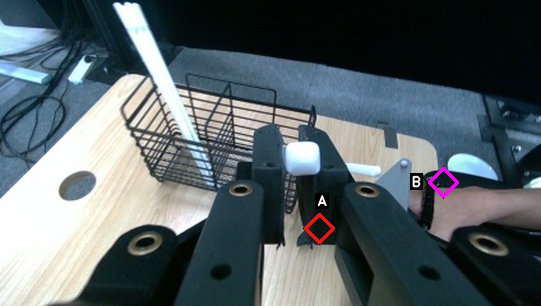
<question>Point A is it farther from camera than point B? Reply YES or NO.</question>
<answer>NO</answer>
